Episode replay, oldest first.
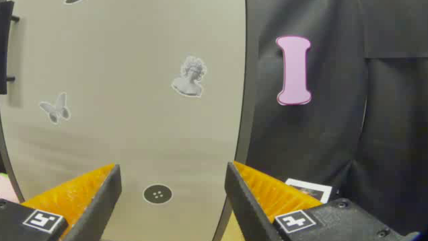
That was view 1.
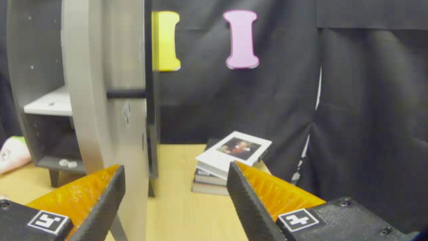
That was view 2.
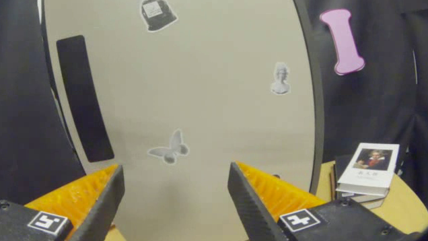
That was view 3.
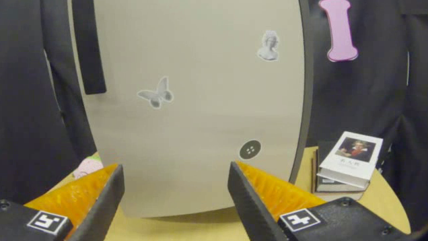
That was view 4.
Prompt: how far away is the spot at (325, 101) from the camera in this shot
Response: From where the picture was taken, the spot at (325, 101) is about 84.0 cm away.

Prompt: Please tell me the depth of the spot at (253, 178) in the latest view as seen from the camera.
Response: The estimated depth of the spot at (253, 178) in the latest view from the camera is 13.1 cm.

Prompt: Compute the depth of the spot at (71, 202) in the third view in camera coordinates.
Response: In camera coordinates, the spot at (71, 202) in the third view has a depth of 8.7 cm.

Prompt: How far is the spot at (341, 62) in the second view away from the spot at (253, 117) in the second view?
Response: Between the spot at (341, 62) in the second view and the spot at (253, 117) in the second view, the distance is 52.2 cm.

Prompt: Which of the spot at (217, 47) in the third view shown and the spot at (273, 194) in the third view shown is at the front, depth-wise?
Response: Depth-wise, of the spot at (217, 47) in the third view shown and the spot at (273, 194) in the third view shown, the nearer is the spot at (273, 194) in the third view shown.

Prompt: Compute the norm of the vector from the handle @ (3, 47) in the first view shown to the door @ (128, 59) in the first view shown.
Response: Measured in 3D, the distance from the handle @ (3, 47) in the first view shown to the door @ (128, 59) in the first view shown is 17.5 cm.

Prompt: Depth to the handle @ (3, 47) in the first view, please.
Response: The distance between the camera and the handle @ (3, 47) in the first view comes out to 16.6 cm.

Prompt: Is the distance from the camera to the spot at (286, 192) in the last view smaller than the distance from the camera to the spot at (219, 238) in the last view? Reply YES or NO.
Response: YES

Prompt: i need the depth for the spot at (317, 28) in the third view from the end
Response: The camera sees the spot at (317, 28) in the third view from the end at a depth of 92.3 cm.

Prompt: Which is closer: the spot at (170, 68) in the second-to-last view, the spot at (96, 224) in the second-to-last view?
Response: The spot at (170, 68) in the second-to-last view and the spot at (96, 224) in the second-to-last view differ in depth, and the closer of them is the spot at (96, 224) in the second-to-last view.

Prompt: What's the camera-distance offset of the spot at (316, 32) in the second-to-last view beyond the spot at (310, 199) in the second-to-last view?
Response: The front-to-back separation from the spot at (310, 199) in the second-to-last view back to the spot at (316, 32) in the second-to-last view is 63.9 cm.

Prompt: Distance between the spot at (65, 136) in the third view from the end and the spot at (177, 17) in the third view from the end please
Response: The direct distance between the spot at (65, 136) in the third view from the end and the spot at (177, 17) in the third view from the end works out to 67.0 cm.

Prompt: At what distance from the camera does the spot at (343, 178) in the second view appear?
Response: The spot at (343, 178) in the second view sits 93.2 cm from the camera.

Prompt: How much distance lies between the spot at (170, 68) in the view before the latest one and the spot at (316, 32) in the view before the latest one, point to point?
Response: distance from the spot at (170, 68) in the view before the latest one to the spot at (316, 32) in the view before the latest one is roughly 76.2 cm

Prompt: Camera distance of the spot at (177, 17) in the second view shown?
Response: The spot at (177, 17) in the second view shown appears at a camera distance of 80.3 cm.

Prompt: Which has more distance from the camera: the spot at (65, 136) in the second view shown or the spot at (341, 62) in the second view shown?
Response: Of the pair the spot at (341, 62) in the second view shown and the spot at (65, 136) in the second view shown, the one farther out is the spot at (341, 62) in the second view shown.

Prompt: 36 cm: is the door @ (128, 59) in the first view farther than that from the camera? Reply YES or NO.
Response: NO

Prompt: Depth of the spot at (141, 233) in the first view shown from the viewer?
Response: The image puts the spot at (141, 233) in the first view shown at a depth of 33.9 cm.

